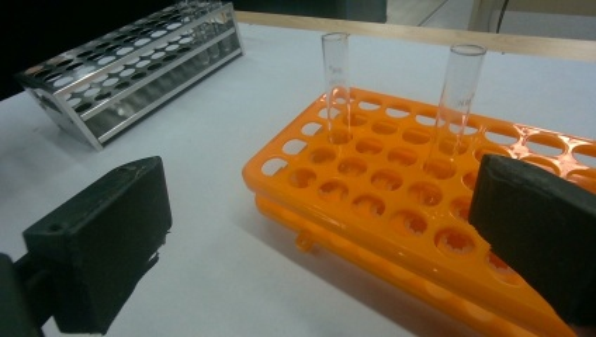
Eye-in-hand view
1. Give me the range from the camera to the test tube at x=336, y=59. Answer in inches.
7.1 in.
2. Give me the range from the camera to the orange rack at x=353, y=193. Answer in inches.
6.8 in.
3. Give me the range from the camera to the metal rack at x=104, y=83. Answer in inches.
12.8 in.
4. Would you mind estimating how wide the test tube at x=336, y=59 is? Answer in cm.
1.4 cm.
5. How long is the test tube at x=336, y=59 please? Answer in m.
0.070 m.
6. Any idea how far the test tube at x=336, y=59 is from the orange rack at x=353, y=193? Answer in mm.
79 mm.
